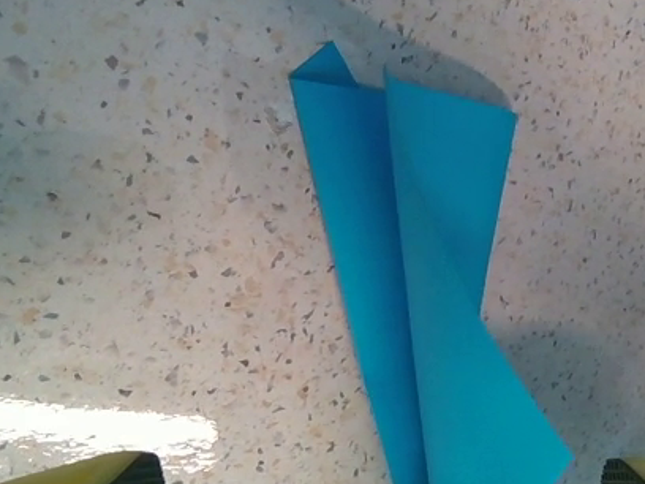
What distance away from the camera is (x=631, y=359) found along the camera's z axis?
0.913 feet

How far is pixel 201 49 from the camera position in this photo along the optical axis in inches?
5.43

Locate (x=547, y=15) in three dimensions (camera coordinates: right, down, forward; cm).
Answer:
(7.1, -7.1, 18.8)

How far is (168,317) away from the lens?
0.497 ft

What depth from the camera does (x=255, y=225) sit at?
0.157 m

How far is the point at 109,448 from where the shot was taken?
0.153 m

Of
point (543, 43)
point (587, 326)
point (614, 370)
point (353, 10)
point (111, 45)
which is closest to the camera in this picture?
point (111, 45)

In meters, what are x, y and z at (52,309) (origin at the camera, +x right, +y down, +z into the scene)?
(-0.058, 0.015, 0.137)

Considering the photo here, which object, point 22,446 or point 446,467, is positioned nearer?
point 22,446

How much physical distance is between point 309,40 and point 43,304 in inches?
3.35

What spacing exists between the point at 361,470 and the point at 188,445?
6.5 cm

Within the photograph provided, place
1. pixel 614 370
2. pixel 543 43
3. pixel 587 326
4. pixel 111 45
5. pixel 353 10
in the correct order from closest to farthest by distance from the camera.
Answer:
pixel 111 45
pixel 353 10
pixel 543 43
pixel 587 326
pixel 614 370

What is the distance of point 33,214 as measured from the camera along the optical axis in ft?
0.427

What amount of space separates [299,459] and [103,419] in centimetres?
6.3

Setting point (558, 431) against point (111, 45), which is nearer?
point (111, 45)

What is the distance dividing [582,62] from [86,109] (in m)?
0.158

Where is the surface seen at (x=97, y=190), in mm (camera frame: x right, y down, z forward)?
(-48, -11, 135)

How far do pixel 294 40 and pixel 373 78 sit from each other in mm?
25

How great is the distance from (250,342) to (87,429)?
1.72 inches

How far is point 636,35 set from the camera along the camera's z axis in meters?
0.214

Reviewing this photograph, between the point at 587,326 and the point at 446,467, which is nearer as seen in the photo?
the point at 446,467

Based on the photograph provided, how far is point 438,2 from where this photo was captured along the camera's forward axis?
16.6 centimetres

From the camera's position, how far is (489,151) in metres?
0.189
